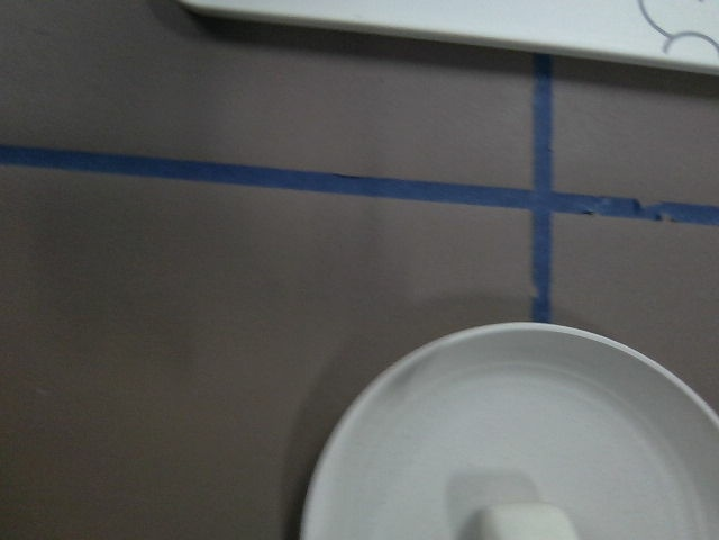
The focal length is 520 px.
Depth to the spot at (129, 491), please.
around 24 cm

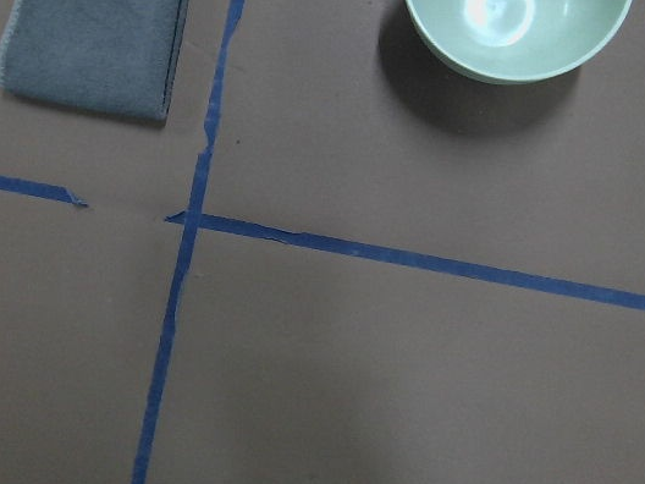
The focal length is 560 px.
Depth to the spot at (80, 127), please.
around 39 cm

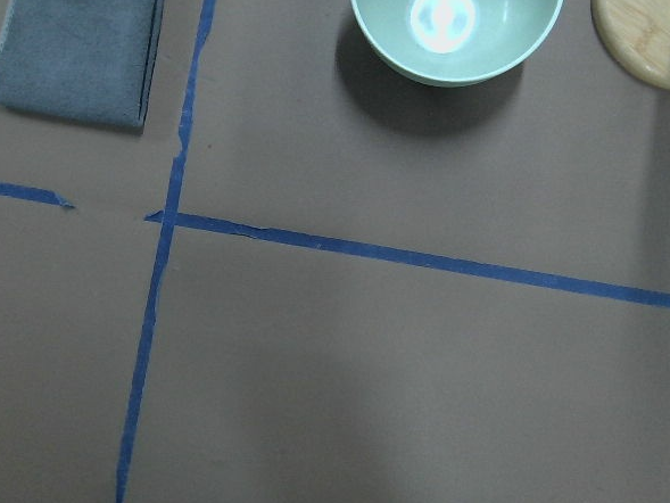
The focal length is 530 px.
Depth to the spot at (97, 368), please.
around 39 cm

